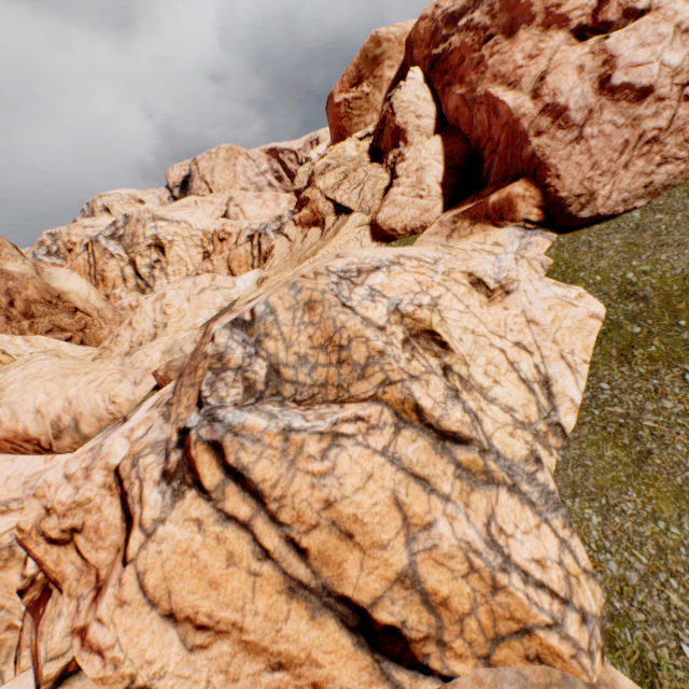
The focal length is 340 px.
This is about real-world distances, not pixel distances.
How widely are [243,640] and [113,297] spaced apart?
46.8m

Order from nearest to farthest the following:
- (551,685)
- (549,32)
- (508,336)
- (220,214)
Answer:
(551,685) < (508,336) < (549,32) < (220,214)

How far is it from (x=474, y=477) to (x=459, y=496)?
258mm

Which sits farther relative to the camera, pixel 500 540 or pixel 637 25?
pixel 637 25

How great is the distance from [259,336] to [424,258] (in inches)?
92.0

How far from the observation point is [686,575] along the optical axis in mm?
2871

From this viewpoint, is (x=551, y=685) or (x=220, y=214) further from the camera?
(x=220, y=214)

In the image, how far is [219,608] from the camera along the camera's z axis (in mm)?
3121

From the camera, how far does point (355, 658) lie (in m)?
2.99

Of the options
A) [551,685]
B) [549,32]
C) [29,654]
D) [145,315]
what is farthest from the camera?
[145,315]

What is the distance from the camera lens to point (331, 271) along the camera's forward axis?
3.96 metres

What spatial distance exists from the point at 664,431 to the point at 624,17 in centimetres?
606

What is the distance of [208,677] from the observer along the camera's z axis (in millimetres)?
3107

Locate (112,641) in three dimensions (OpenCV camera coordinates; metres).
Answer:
(-2.16, 2.76, 3.21)

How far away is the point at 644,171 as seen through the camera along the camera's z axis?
5.01m

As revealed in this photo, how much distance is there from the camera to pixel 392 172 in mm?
8781

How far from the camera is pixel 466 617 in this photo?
2.84 metres

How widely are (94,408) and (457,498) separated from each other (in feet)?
30.1

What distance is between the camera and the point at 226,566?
3.09m

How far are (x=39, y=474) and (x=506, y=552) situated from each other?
398 inches

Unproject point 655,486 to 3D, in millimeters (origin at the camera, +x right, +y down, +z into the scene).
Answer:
(2939, 1340, 3260)

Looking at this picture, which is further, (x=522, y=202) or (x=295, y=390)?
(x=522, y=202)

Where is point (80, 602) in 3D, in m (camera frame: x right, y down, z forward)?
(-2.77, 2.71, 3.62)
